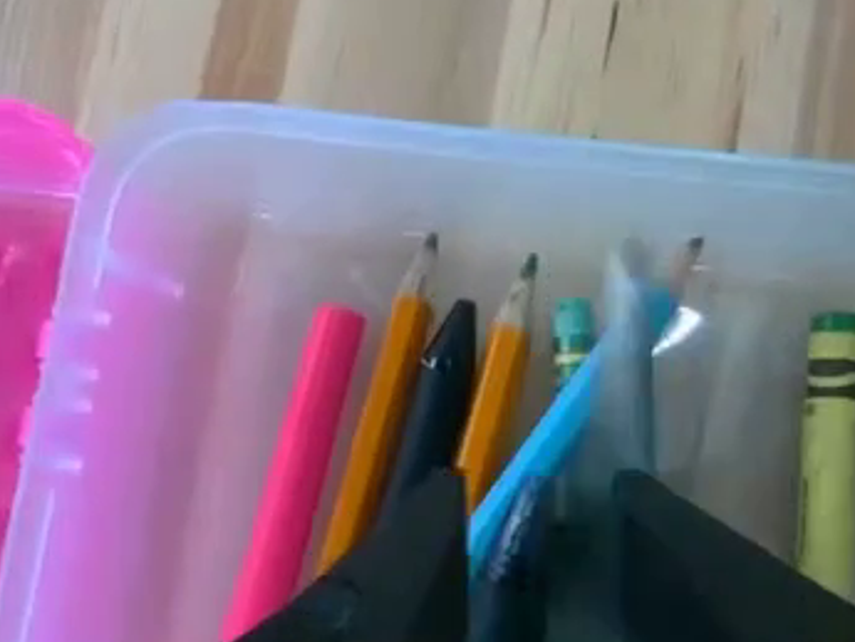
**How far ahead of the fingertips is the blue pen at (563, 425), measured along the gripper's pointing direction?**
0.024 metres

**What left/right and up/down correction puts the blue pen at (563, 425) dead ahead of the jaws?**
right by 0.004 metres, then up by 0.003 metres

